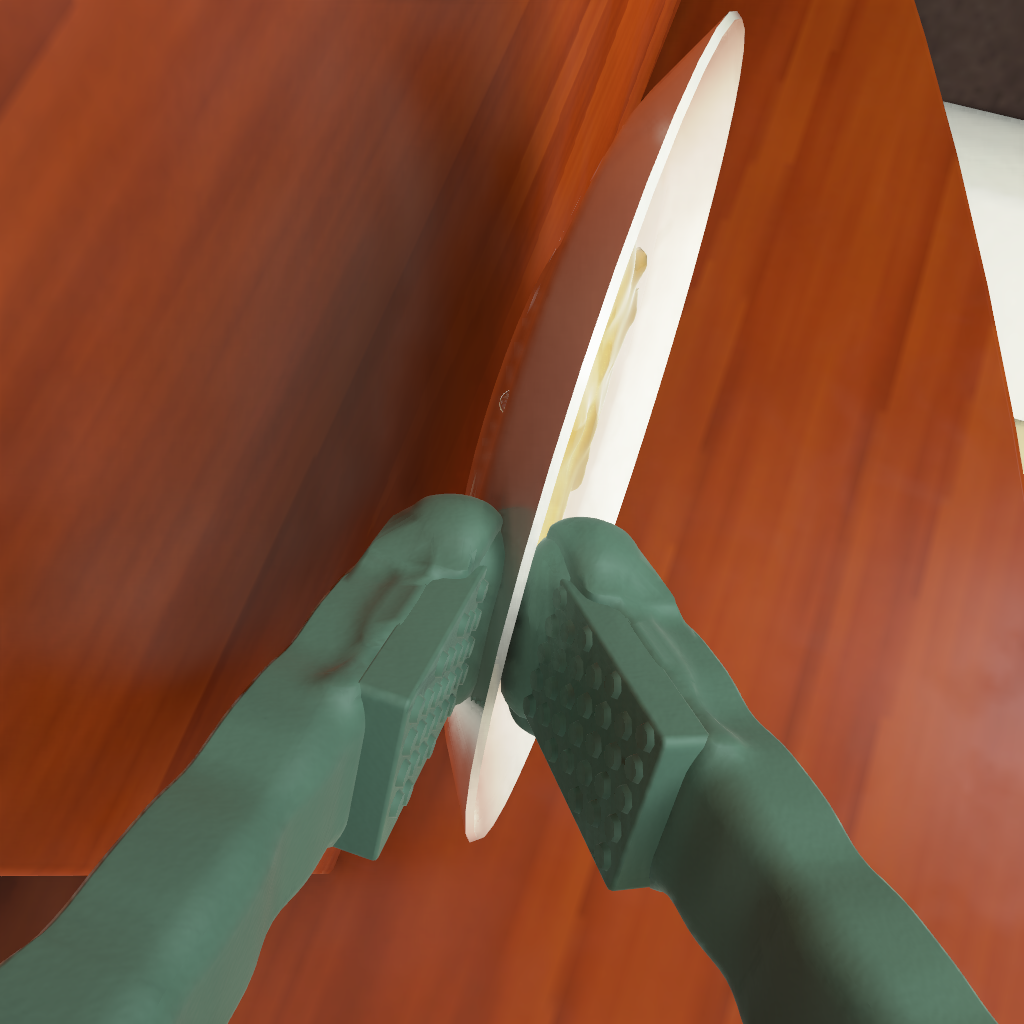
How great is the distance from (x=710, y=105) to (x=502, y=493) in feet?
0.356

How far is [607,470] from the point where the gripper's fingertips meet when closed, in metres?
0.124

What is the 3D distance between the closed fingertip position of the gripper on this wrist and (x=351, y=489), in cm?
5.6

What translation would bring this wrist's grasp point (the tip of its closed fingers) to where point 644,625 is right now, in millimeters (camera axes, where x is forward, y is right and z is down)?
(-20, 17, 2)

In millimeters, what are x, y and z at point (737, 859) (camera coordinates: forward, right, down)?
(92, 21, 33)

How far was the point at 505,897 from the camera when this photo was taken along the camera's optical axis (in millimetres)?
266

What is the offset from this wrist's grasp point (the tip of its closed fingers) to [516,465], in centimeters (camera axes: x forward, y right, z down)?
(-1.2, 0.2, -1.7)

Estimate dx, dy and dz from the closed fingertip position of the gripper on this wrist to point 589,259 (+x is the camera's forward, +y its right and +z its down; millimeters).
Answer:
(-13, 11, -43)

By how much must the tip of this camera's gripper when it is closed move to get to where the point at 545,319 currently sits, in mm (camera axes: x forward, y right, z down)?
(-8, 6, -36)

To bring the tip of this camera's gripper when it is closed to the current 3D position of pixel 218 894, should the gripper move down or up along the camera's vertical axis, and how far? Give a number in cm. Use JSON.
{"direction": "down", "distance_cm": 1.7}

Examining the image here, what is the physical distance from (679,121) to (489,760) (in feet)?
0.408

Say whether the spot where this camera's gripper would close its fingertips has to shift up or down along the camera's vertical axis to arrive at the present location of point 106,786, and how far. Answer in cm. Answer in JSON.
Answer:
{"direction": "down", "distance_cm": 2.4}

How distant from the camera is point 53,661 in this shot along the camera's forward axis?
105mm

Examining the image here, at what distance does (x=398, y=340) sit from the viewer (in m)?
0.180

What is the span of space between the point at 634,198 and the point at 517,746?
0.438 feet

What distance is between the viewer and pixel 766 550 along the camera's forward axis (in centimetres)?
29.6

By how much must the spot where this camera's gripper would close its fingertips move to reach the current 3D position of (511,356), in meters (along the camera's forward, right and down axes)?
(0.018, 0.001, -0.036)

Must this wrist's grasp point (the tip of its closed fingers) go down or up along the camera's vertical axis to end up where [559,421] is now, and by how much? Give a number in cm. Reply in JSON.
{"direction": "up", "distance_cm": 2.2}

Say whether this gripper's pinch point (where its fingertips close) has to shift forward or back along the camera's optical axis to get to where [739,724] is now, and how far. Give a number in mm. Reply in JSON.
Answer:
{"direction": "back", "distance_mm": 30}

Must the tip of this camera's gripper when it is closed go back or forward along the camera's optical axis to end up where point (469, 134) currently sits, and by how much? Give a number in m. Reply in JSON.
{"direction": "forward", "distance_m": 0.046}
